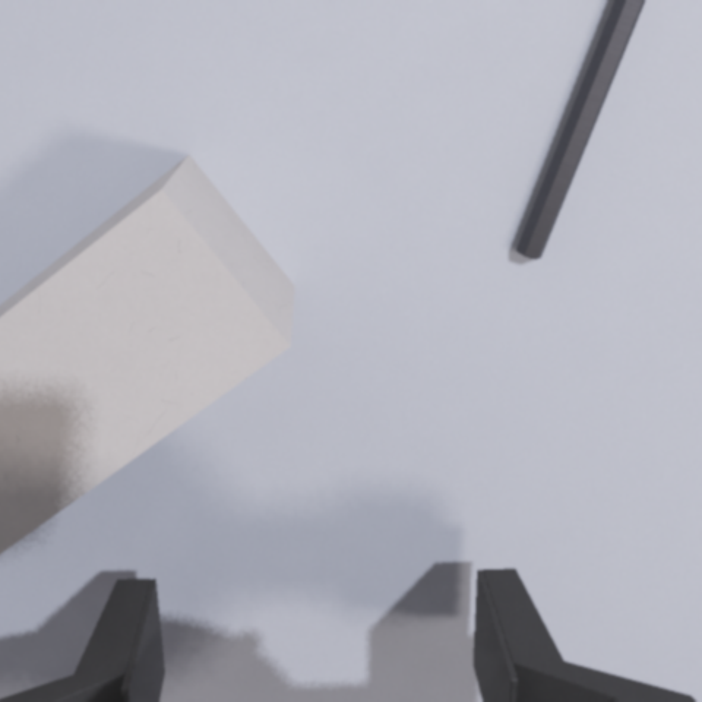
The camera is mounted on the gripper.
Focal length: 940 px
<question>Do I correct left or right to get aligned with the driver bit?</question>
<answer>Right!</answer>
<question>What two moves in the plane at right angles to the fingers would put the TCP in line with the block?</question>
<answer>I'd say 39 millimetres left and 50 millimetres up.</answer>
<question>How far to the side of the end effector does the surface at (679,65) lie?</question>
<answer>About 56 millimetres right, I think.</answer>
<question>Tell me how much farther the gripper must advance to line up with the driver bit.</question>
<answer>About 7 millimetres.</answer>
